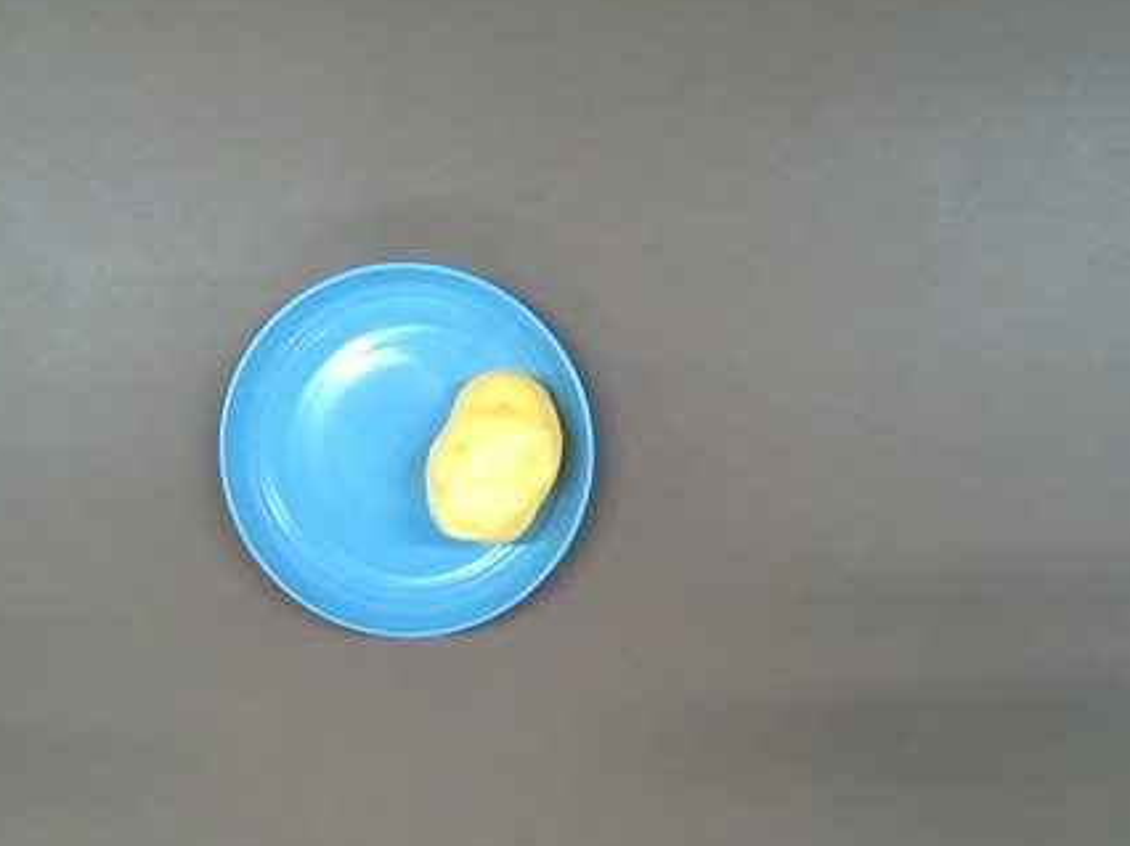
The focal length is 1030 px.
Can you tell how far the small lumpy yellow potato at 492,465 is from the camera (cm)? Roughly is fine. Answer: 52 centimeters
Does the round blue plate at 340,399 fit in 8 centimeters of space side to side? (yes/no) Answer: no
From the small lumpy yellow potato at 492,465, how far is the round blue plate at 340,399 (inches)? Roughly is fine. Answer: 4 inches
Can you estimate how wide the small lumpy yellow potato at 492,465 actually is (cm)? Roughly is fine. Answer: 6 centimeters
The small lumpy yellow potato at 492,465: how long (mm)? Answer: 88 millimeters
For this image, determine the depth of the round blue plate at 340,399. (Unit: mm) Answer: 562 millimeters
